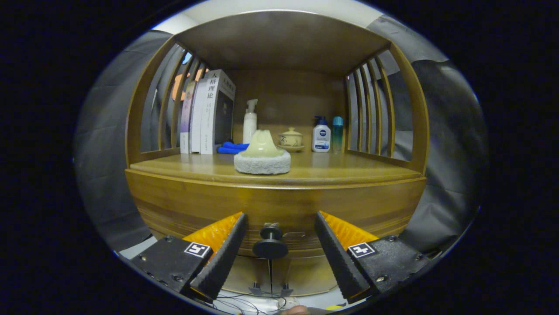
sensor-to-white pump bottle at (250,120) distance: 41.3 cm
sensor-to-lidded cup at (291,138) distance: 39.0 cm
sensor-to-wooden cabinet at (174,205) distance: 13.4 cm
